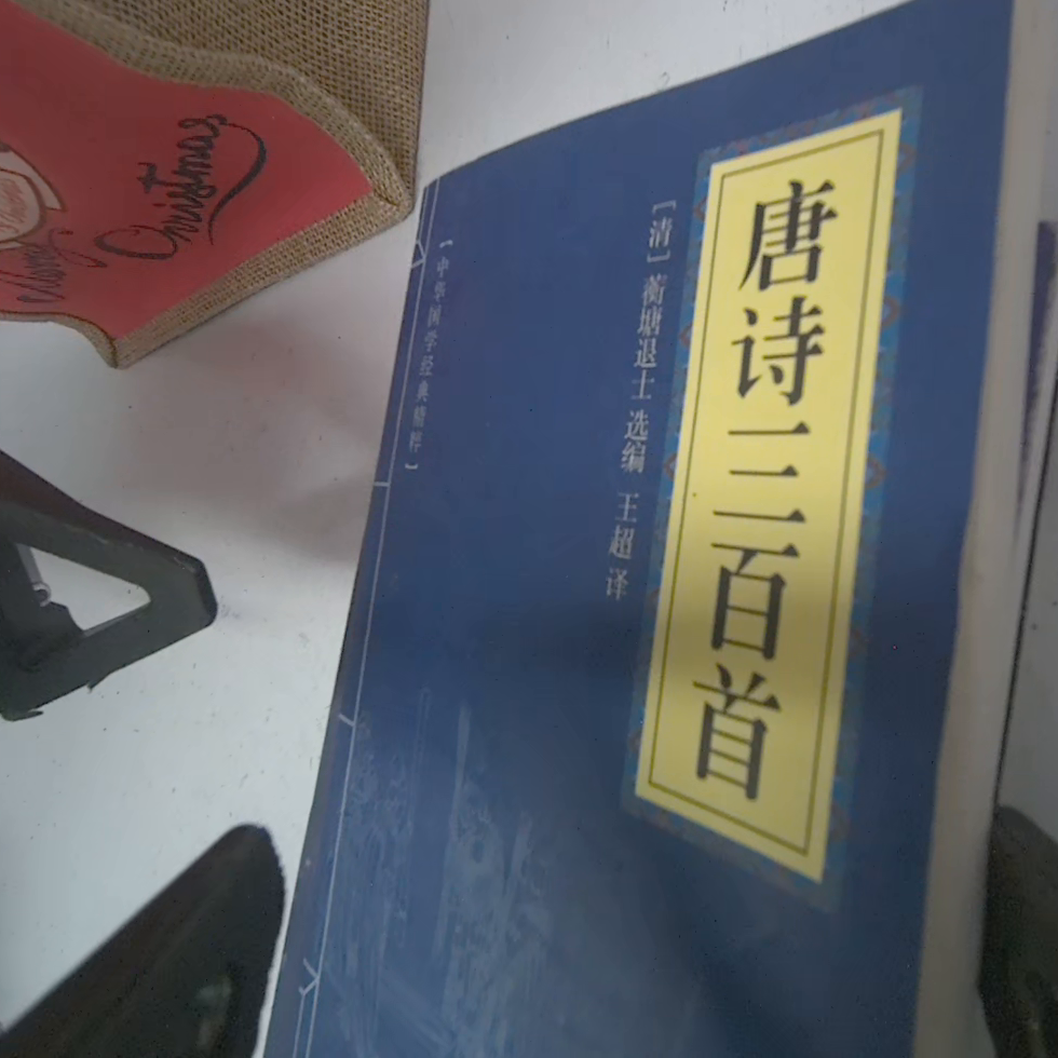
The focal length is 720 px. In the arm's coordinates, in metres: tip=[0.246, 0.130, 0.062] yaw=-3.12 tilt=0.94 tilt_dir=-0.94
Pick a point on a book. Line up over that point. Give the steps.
Book: at (645, 850)
Where the gripper would land: (595, 849)
Gap right in the picture: about 0.009 m
Gap up in the picture: about 0.002 m
Picture right, in the arm's axes = (cos(yaw), sin(yaw)) = (cos(-3.12), sin(-3.12)) = (-1.000, -0.022)
Picture up, in the arm's axes = (-sin(yaw), cos(yaw)) = (0.022, -1.000)
Move = gap right * picture right + gap up * picture up = 0.009 * (-1.000, -0.022) + 0.002 * (0.022, -1.000) = (-0.009, -0.002) m
Goal = tip + move = (0.246, 0.130) + (-0.009, -0.002) = (0.237, 0.128) m
Length of the move = sqrt((-0.009)^2 + (-0.002)^2) = 0.009 m
Lined up already (within 0.02 m)? 0.009 < 0.02, so yes
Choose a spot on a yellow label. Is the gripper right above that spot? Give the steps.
Yellow label: at (774, 432)
Where the gripper would land: (595, 849)
Gap right in the picture: about 0.030 m
Gap up in the picture: about 0.050 m
Picture right, in the arm's axes = (cos(yaw), sin(yaw)) = (cos(-3.12), sin(-3.12)) = (-1.000, -0.022)
Picture up, in the arm's axes = (-sin(yaw), cos(yaw)) = (0.022, -1.000)
Move = gap right * picture right + gap up * picture up = 0.030 * (-1.000, -0.022) + 0.050 * (0.022, -1.000) = (-0.029, -0.051) m
Goal = tip + move = (0.246, 0.130) + (-0.029, -0.051) = (0.217, 0.079) m
Length of the move = sqrt((-0.029)^2 + (-0.051)^2) = 0.059 m
Lined up (within 0.02 m)? 0.059 >= 0.02, so no
